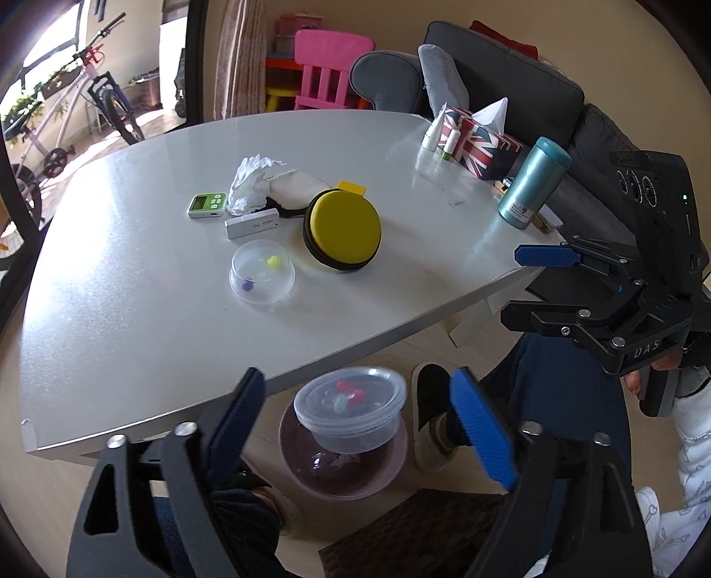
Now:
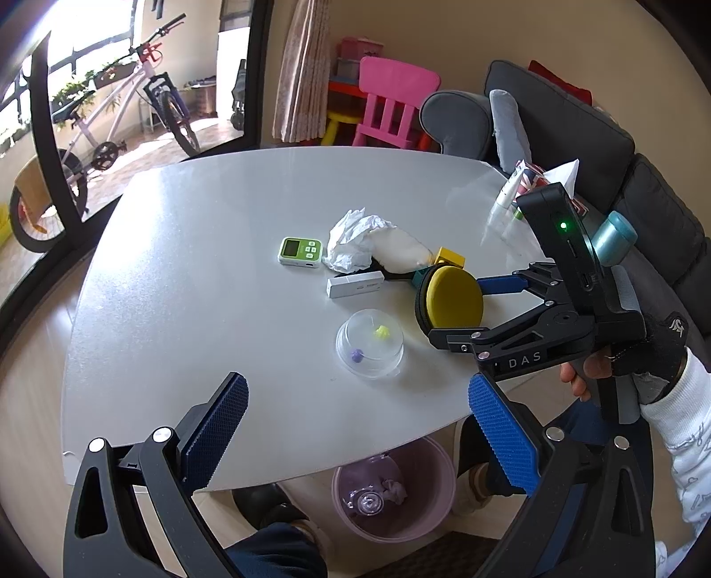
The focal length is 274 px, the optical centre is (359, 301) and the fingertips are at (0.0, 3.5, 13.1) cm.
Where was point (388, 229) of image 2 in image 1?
[290, 172]
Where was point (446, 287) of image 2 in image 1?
[331, 209]
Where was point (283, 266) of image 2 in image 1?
[193, 220]
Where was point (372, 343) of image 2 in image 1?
[264, 273]
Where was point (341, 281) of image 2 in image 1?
[236, 220]
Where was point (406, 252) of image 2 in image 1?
[306, 191]
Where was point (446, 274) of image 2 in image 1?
[331, 197]
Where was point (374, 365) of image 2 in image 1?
[263, 290]
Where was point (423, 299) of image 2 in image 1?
[308, 223]
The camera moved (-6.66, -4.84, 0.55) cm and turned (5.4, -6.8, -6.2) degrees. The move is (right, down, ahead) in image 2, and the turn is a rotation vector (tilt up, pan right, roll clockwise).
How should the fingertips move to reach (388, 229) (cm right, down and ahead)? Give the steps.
Same point in image 1: (290, 172)
Lens distortion: too large to triangulate
Depth: about 32.7 cm
Right of the camera: about 3.5 cm
Down from the camera: about -8.9 cm
Offset = (right, down, depth) - fingertips = (3.5, -8.9, 32.7) - (0.0, 3.5, 13.1) = (3.5, -12.4, 19.6) cm
If I closed now, would that point be between the fingertips? no
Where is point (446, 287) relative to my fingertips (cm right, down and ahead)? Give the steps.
Same point in image 1: (331, 209)
Lens distortion: small
Without the rotation = (331, 209) rotated by (-5.4, 6.8, 6.2) degrees = (372, 236)
Parallax in x = 372 - 446 = -74 px
Pixels from centre = 372 - 359 = 13 px
Depth = (focal length * move right - pixels from centre * move ahead) / parallax = (274 * (-6.66) - 13 * 0.55) / (-74) = (-1824.84 - 7.15) / (-74) = -1831.99 / (-74) = 24.8 cm
Right of the camera: about 8.1 cm
Down from the camera: about -1.3 cm
Offset = (right, down, depth) - fingertips = (8.1, -1.3, 24.8) - (0.0, 3.5, 13.1) = (8.1, -4.8, 11.7) cm
If I closed now, would that point be between the fingertips? no
